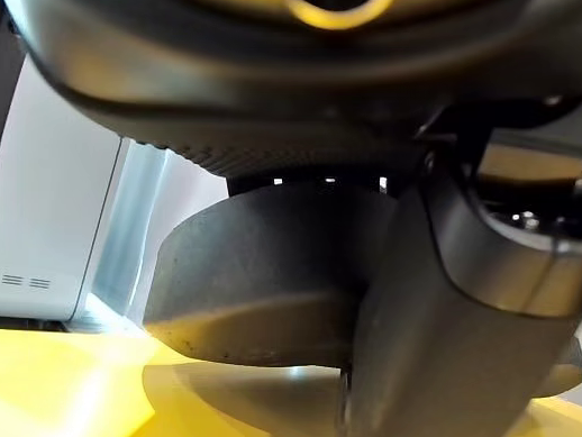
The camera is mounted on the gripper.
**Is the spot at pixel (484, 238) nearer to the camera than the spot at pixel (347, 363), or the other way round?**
The spot at pixel (484, 238).

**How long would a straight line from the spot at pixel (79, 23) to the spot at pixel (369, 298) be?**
0.067 m.

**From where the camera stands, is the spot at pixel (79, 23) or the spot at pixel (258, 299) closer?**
The spot at pixel (79, 23).

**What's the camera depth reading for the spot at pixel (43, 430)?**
0.090 m.

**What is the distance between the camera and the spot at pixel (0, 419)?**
0.093 m.

